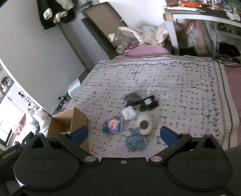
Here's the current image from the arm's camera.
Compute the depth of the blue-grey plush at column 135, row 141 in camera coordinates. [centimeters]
Approximately 29.5 cm
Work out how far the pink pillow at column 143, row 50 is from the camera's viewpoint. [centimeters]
Approximately 63.3 cm
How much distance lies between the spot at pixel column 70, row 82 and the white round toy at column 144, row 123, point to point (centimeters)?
Approximately 150.2 cm
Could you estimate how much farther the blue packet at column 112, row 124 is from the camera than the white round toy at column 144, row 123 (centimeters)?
Approximately 6.0 cm
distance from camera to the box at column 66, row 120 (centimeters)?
Approximately 43.9 cm
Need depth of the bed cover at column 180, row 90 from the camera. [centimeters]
Approximately 36.1 cm
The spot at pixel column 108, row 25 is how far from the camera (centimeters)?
Approximately 76.5 cm
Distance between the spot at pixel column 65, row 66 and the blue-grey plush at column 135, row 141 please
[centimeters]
Approximately 152.4 cm
